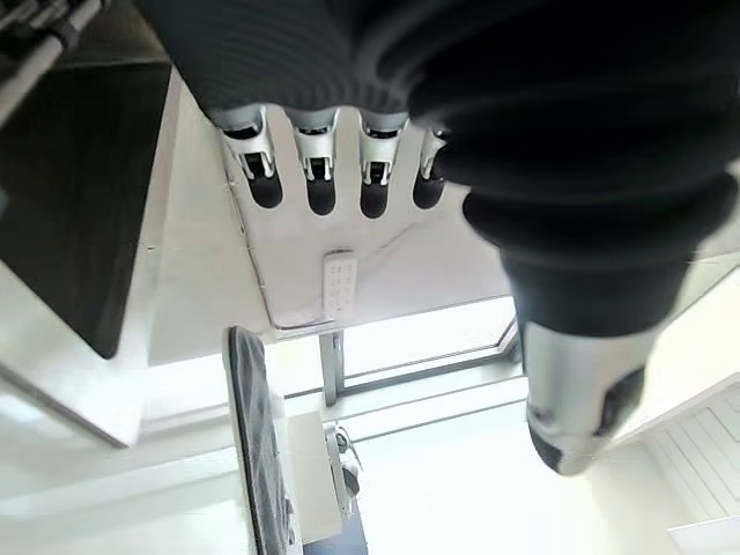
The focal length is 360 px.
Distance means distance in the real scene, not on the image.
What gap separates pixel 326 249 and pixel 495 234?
28.28 inches

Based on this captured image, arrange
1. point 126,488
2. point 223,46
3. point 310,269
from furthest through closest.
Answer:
1. point 310,269
2. point 126,488
3. point 223,46

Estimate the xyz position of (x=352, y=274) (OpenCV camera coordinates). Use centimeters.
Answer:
(-5.7, -5.1, 82.0)

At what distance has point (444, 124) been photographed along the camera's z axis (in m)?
0.062

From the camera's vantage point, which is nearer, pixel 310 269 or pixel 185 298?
pixel 185 298

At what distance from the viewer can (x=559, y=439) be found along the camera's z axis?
84 mm

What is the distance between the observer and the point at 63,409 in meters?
0.104

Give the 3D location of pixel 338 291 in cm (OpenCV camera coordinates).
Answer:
(-9.1, -1.2, 85.0)

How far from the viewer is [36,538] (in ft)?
0.279

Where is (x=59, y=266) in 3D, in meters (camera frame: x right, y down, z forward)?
(-0.099, -0.009, 0.113)

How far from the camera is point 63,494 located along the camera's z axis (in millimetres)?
97

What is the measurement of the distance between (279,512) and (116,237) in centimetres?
38.8

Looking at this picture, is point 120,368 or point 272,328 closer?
point 120,368

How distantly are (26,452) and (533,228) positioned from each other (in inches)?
4.89

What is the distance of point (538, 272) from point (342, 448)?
0.996 metres

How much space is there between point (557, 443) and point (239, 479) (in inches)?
11.75

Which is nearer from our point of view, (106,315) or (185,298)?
(106,315)

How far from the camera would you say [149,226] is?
0.641ft

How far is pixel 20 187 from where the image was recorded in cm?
10.0

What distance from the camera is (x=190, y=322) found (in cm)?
24.9

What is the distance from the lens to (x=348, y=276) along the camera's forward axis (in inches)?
32.41

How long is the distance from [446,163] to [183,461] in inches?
7.88

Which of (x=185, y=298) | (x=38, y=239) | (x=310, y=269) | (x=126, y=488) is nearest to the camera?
(x=38, y=239)
